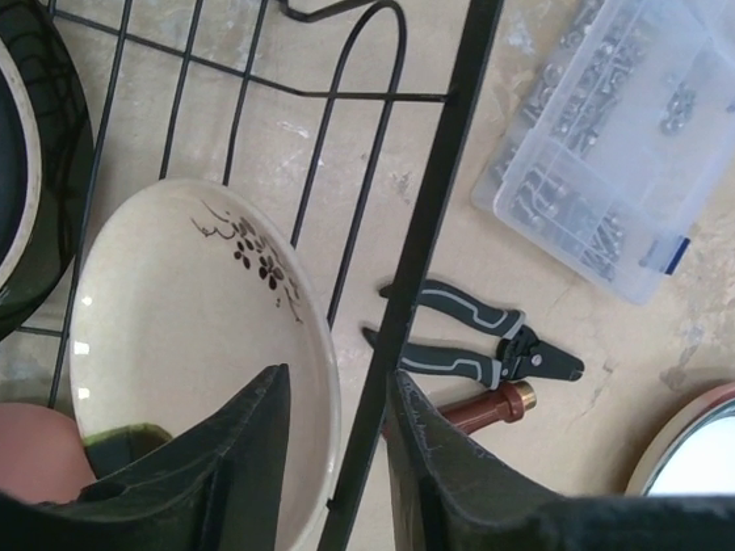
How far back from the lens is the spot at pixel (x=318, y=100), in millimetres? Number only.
292
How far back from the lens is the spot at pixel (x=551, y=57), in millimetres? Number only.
334
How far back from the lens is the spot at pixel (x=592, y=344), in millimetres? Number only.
415
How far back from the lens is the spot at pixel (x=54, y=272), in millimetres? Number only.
241
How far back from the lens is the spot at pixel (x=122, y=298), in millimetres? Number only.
237
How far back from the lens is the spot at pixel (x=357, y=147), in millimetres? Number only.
306
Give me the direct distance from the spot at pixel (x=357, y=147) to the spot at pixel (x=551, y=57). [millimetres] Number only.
131
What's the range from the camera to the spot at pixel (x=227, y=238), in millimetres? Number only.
207
